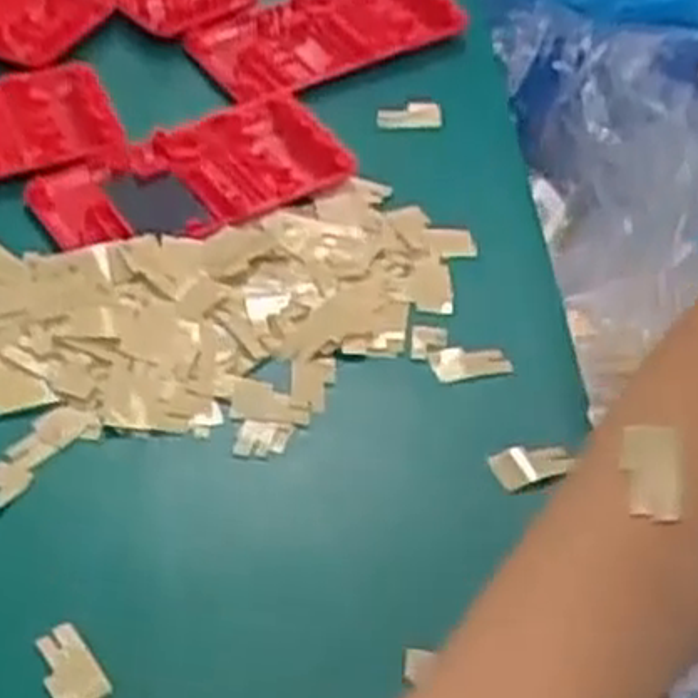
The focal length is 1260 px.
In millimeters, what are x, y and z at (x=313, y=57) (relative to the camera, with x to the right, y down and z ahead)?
(-16, -130, 573)

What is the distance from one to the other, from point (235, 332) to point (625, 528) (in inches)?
7.33

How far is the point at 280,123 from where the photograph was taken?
1.770 feet

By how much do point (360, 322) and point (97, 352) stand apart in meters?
0.095

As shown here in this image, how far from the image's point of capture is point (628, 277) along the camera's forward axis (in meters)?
0.833

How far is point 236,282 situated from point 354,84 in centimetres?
13.4

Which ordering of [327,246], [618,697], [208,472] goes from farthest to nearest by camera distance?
[327,246] > [208,472] > [618,697]

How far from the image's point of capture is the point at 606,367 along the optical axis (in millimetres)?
739

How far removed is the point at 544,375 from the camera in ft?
1.487

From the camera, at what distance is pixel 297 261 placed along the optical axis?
487mm

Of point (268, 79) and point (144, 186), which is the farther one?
point (268, 79)

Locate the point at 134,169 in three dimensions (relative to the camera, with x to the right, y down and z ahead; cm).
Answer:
(-8.6, -7.2, 51.2)

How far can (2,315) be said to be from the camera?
18.06 inches

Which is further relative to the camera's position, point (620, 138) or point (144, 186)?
point (620, 138)

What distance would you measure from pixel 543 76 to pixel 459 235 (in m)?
0.399

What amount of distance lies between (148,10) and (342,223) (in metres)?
0.171

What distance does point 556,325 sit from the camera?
47.5cm

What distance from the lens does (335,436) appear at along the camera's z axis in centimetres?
43.7

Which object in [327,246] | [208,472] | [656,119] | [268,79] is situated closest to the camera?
[208,472]

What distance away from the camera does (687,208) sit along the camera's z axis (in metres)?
0.813

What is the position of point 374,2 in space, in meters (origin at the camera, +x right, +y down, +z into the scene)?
(0.012, -0.162, 0.601)

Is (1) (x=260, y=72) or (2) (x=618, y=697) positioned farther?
(1) (x=260, y=72)

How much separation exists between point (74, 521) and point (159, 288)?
98 mm
